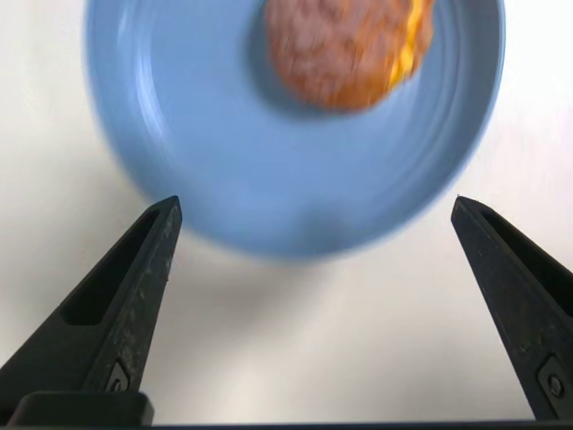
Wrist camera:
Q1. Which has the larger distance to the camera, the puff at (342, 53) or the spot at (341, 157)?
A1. the spot at (341, 157)

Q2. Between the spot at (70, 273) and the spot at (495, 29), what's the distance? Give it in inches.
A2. about 11.4 in

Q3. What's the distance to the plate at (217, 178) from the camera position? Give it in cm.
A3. about 22.1 cm

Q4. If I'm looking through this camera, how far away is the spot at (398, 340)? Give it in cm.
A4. about 24.8 cm

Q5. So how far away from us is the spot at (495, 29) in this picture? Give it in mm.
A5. about 180 mm

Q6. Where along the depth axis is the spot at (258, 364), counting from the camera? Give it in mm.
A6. about 264 mm

